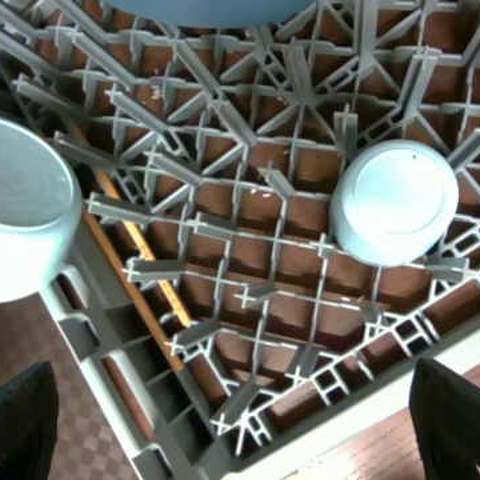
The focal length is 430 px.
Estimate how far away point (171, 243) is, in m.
0.358
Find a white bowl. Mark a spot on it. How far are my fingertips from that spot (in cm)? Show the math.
Where the fingertips would meet: pixel (236, 397), depth ≈ 9.5 cm
White bowl: pixel (394, 204), depth ≈ 21.8 cm
Forward = object depth - fingertip depth = 21.8 - 9.5 = 12.3 cm
Right of the fingertips ≈ 7.9 cm
Down from the fingertips ≈ -5.2 cm
Total distance = sqrt(forward^2 + right^2 + down^2) = sqrt(12.3^2 + 7.9^2 + (-5.2)^2) = 15.5 cm
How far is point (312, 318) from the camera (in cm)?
32.2
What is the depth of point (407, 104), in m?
0.293
